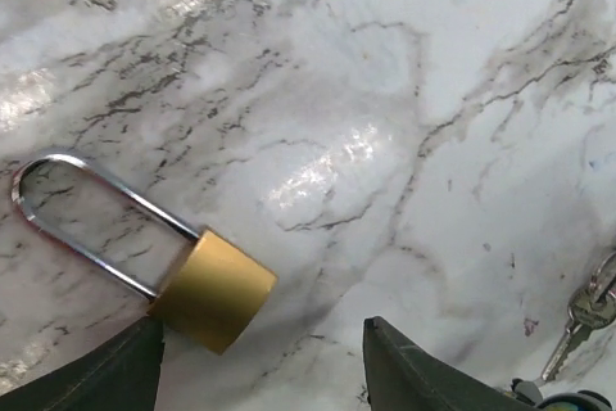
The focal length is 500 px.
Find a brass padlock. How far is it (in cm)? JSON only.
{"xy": [216, 289], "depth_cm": 14.1}
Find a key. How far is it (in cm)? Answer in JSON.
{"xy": [589, 315], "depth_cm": 20.0}
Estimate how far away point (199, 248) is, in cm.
13.8
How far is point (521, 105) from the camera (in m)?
0.17
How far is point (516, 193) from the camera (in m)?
0.17
